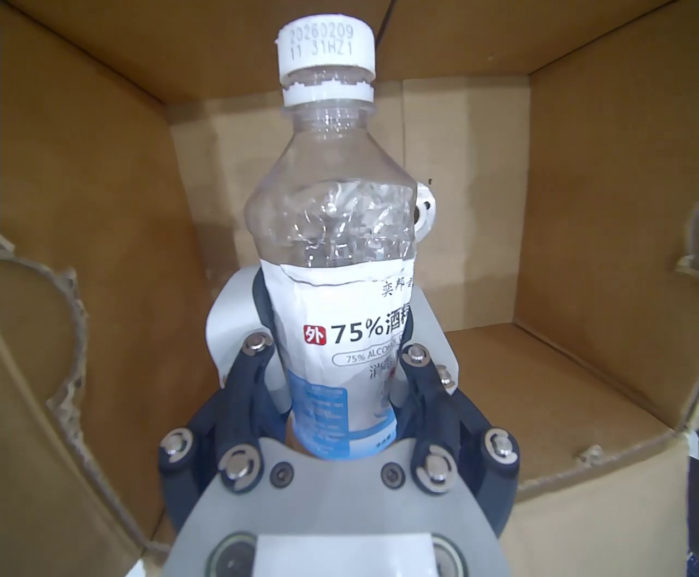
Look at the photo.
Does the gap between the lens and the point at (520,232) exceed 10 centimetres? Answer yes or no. Yes
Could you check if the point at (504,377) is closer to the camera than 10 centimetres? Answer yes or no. No
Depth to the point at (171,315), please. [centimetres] 17.2 centimetres
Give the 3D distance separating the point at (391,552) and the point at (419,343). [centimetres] 6.2 centimetres
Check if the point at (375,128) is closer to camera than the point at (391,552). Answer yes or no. No
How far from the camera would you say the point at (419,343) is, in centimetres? 9.7 centimetres
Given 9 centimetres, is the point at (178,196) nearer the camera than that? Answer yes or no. No
